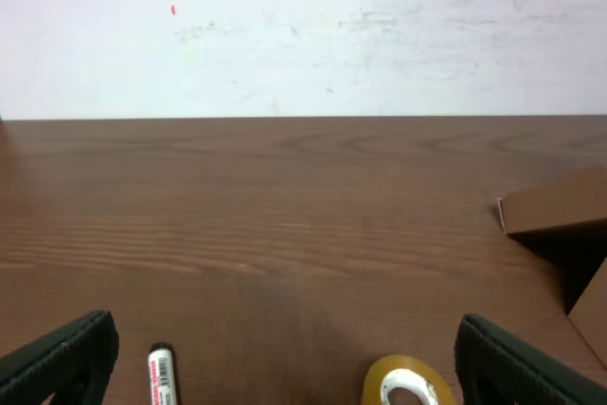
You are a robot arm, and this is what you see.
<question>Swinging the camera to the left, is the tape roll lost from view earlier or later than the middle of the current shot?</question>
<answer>earlier</answer>
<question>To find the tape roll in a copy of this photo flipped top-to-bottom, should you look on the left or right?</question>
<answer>right</answer>
